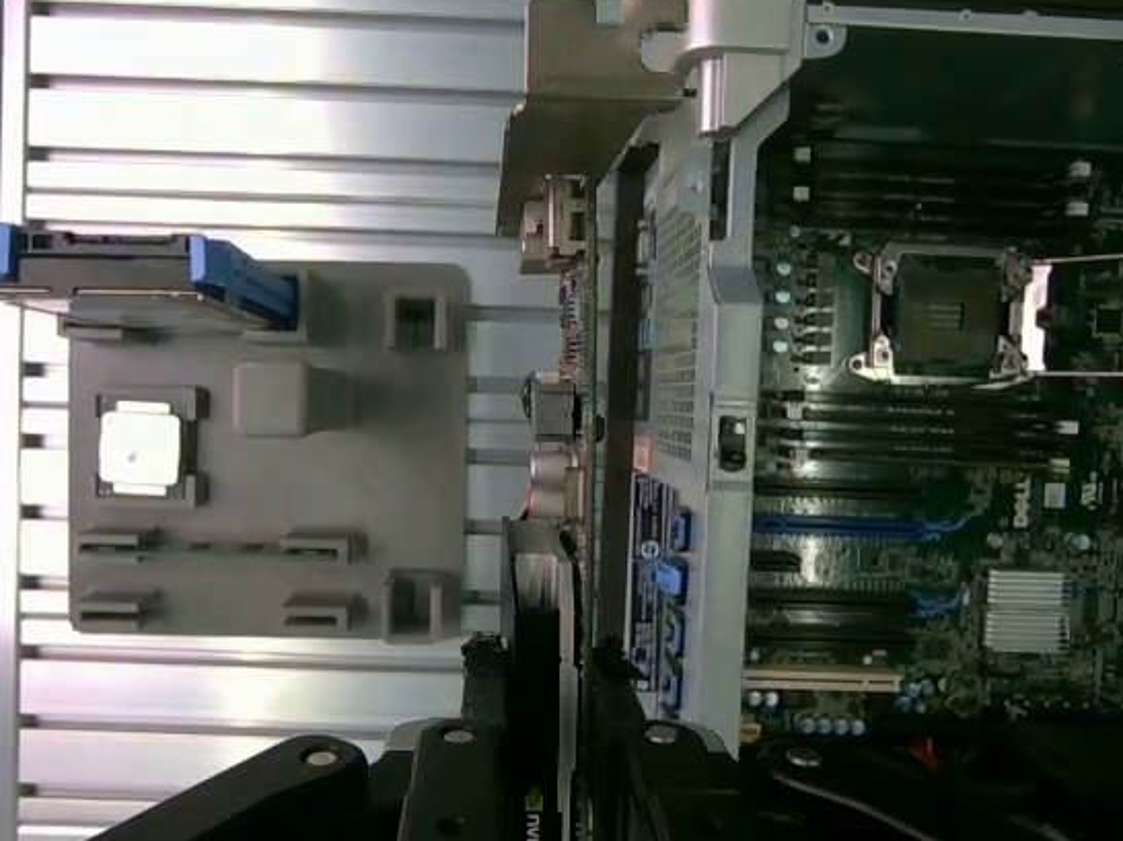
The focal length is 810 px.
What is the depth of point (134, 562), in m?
0.423
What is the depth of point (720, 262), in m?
0.297
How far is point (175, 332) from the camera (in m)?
0.434
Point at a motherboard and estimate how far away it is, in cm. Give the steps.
Location: (959, 560)
Endpoints: (947, 149), (947, 720)
Apparent size = 720 − 149 = 571 px
True size ≈ 30.7 cm
Depth = focal length × true size ÷ apparent size = 810 × 30.7 ÷ 571 = 43.5 cm
